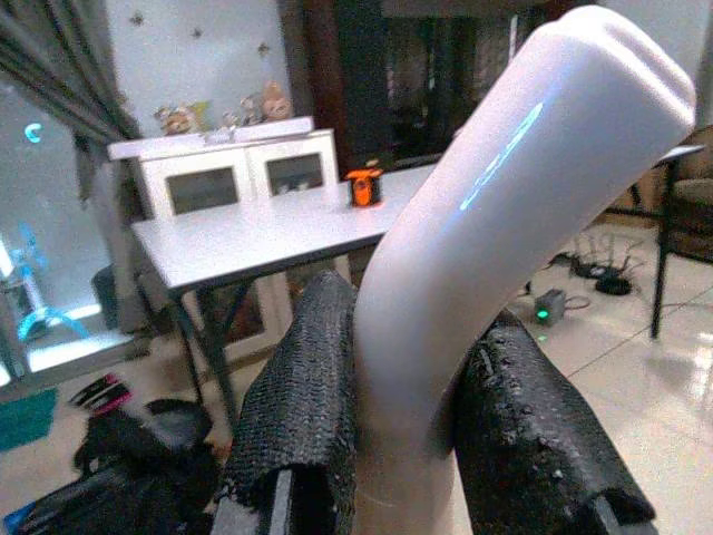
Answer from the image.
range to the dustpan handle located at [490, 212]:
6.5 centimeters
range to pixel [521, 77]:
6.5 centimeters
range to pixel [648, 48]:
6.5 centimeters
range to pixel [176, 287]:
69.2 centimeters
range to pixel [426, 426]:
7.6 centimeters
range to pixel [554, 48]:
6.3 centimeters
